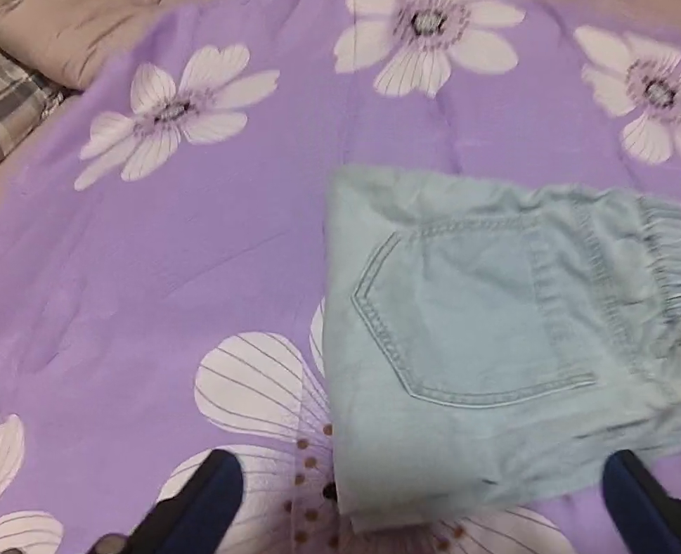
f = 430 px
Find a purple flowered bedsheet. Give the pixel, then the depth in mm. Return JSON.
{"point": [145, 294], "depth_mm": 281}

